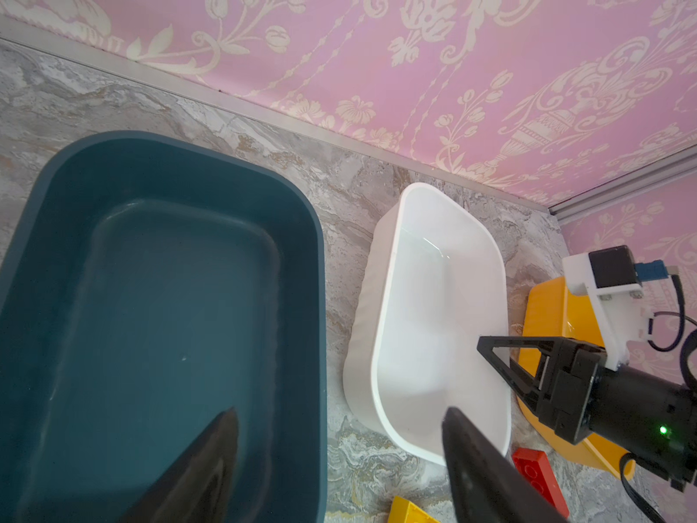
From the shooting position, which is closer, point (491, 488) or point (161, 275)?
point (491, 488)

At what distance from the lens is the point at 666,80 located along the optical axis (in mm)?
382

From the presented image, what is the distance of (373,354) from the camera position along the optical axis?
8.62 inches

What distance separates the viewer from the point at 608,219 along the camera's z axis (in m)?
0.64

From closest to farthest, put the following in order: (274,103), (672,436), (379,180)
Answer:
(672,436) → (274,103) → (379,180)

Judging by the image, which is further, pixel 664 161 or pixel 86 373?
pixel 664 161

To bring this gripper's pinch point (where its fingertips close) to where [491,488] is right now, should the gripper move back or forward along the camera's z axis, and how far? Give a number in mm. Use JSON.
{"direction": "back", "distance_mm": 27}

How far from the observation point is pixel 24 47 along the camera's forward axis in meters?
0.21

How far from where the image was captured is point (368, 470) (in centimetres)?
25.7

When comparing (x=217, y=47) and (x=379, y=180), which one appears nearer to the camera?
(x=217, y=47)

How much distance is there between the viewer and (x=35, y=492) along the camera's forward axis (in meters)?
0.15

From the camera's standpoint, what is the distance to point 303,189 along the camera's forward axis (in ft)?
1.03

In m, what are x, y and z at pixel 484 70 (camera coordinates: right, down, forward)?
(0.153, -0.202, 0.333)

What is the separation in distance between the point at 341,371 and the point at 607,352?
220 millimetres

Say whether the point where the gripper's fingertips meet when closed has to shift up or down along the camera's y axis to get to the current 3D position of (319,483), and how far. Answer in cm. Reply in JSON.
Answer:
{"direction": "down", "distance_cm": 7.0}

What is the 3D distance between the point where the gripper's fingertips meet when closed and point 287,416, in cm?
13.2

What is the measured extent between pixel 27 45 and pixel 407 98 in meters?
0.35

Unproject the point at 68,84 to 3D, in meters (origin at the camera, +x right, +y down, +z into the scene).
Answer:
(-0.220, -0.130, 0.222)

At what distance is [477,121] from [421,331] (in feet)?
0.93

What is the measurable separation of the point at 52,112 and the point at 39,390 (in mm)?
185

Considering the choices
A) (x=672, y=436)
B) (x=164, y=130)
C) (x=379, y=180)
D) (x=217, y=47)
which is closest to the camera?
(x=672, y=436)

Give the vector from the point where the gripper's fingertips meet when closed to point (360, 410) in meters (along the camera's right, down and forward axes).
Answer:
(0.013, 0.063, 0.145)

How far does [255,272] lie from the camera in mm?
252

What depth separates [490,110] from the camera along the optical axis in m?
0.39

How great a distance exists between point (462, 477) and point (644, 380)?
0.774 feet

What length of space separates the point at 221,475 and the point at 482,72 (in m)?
0.41

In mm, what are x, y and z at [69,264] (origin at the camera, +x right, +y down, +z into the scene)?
(-183, 2, 187)
